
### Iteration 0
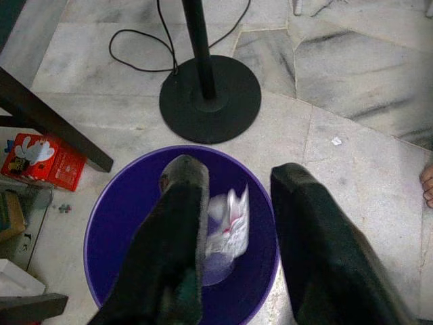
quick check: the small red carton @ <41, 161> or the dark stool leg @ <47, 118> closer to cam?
The dark stool leg
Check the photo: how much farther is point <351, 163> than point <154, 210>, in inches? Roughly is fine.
Approx. 25 inches
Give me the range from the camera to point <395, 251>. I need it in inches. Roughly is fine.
Approx. 25 inches
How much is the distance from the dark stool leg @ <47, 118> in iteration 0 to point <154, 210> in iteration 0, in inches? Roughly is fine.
Approx. 22 inches

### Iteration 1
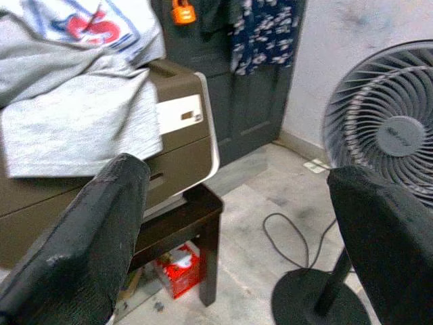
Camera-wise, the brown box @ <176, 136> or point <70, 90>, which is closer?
Point <70, 90>
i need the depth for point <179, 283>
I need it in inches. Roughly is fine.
Approx. 34 inches
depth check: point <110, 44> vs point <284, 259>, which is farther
Point <284, 259>
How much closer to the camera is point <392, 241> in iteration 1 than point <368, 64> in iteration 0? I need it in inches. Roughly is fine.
29 inches
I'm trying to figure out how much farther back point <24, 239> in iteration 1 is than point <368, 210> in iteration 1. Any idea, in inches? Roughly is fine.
Approx. 11 inches
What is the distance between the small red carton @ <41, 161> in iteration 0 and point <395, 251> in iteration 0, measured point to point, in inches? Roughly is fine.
Approx. 34 inches
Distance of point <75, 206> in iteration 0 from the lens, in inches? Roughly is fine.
Approx. 29 inches
